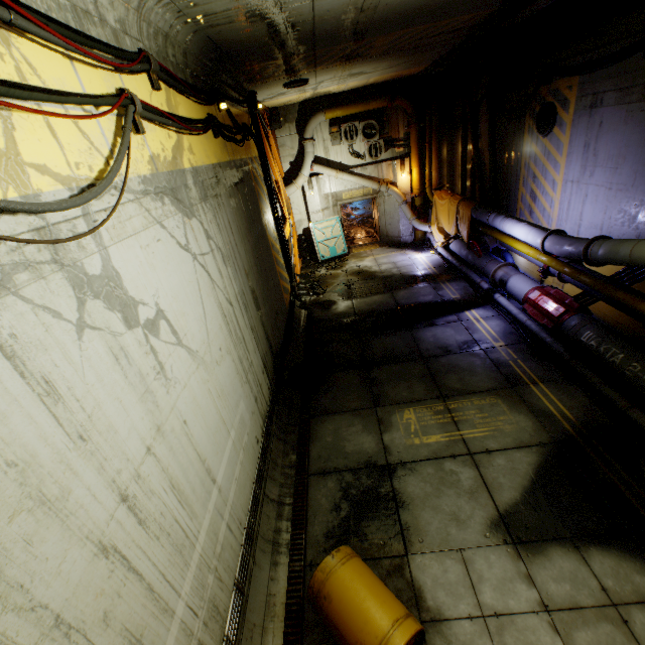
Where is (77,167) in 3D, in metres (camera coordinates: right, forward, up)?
(-1.92, 2.52, 1.21)

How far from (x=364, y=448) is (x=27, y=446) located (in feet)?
17.9

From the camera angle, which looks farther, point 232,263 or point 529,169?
point 529,169

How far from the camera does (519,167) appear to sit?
10.5 m

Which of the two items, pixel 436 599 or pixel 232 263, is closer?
pixel 436 599

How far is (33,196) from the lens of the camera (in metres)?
2.11

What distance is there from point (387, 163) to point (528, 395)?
12.6m

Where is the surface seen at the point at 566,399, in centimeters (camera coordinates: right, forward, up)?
(491, 648, -155)

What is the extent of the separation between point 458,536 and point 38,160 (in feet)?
20.7

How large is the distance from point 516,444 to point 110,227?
6.84 meters

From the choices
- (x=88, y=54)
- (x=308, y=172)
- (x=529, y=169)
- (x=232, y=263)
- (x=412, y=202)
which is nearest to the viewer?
(x=88, y=54)

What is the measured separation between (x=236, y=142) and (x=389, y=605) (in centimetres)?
863

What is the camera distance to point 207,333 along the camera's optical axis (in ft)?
14.1

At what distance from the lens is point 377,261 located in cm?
1548

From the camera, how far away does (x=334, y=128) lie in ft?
48.0

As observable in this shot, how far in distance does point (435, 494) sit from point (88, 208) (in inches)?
235

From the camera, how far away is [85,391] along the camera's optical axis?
7.38 feet

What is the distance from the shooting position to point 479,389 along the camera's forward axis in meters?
7.14

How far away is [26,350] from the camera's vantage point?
6.22 ft

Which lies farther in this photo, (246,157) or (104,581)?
(246,157)

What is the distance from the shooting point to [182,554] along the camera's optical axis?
3.02m

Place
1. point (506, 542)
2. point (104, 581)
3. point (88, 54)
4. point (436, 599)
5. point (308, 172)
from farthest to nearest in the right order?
point (308, 172), point (506, 542), point (436, 599), point (88, 54), point (104, 581)

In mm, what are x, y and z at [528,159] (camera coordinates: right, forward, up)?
(6346, 9930, 5011)
